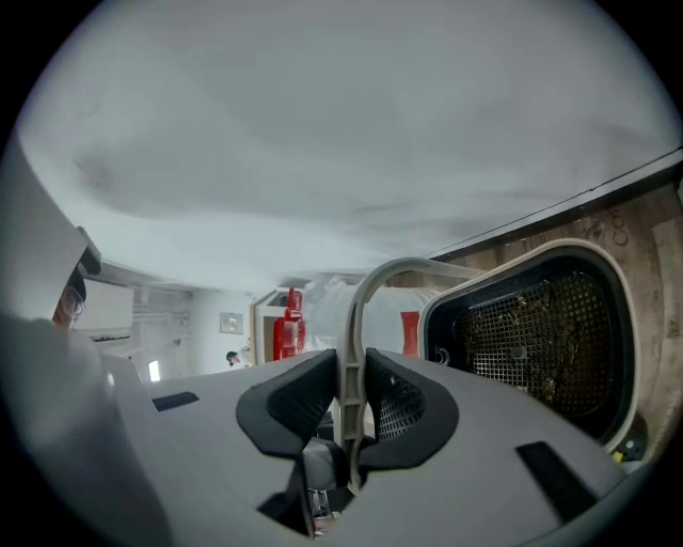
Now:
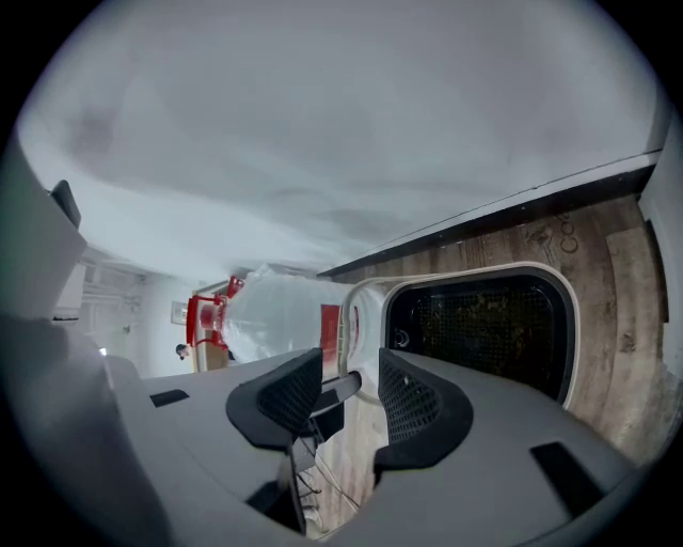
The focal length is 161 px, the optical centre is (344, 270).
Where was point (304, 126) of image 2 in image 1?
[423, 152]
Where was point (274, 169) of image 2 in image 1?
[378, 187]
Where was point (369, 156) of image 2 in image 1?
[469, 177]
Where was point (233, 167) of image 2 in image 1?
[335, 185]
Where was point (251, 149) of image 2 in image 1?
[361, 169]
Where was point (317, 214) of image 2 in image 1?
[401, 223]
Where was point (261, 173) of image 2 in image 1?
[363, 191]
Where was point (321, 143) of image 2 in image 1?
[432, 166]
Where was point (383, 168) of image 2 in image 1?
[476, 185]
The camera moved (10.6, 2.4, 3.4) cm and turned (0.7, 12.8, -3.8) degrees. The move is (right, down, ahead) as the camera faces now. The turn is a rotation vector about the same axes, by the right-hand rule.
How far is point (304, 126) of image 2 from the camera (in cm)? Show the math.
Match in image 1: (423, 152)
Lens distortion: too large to triangulate
Depth by eye ≈ 13.5 cm
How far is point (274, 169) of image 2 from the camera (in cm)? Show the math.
Match in image 1: (378, 187)
Lens distortion: too large to triangulate
Depth by eye ≈ 19.5 cm
